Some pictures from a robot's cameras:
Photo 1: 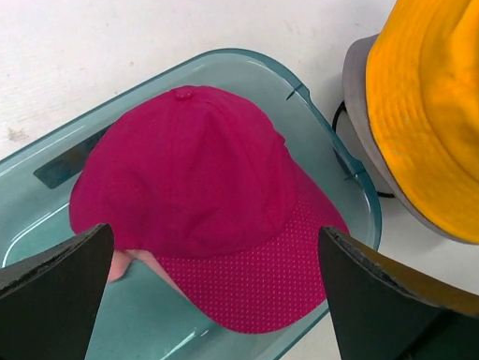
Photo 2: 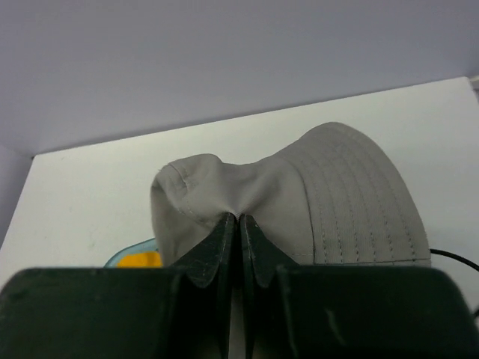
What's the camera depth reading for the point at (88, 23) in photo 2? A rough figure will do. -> 50 cm.
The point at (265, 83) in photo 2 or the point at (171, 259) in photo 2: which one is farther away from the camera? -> It's the point at (265, 83) in photo 2.
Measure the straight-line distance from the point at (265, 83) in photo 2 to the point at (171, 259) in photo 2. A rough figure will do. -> Roughly 52 cm.
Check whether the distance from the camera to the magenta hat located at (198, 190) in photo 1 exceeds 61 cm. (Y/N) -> N
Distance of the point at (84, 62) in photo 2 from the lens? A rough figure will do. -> 57 cm or so.
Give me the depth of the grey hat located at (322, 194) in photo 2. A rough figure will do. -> I'd estimate 18 cm.
